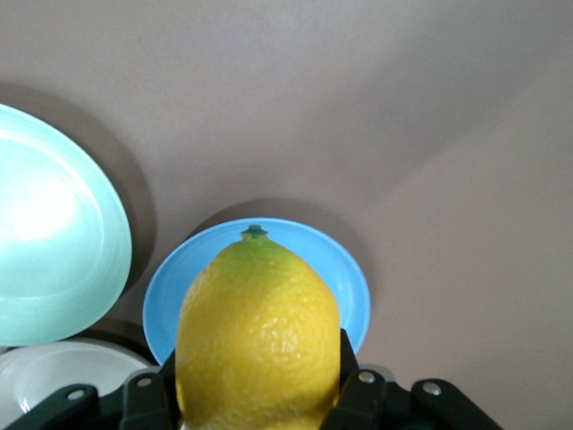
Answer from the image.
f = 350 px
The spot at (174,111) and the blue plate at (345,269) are 0.189 m apart.
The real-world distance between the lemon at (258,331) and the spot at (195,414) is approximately 0.032 m.
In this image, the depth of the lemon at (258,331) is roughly 0.107 m.
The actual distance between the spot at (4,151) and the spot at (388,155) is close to 0.289 m.
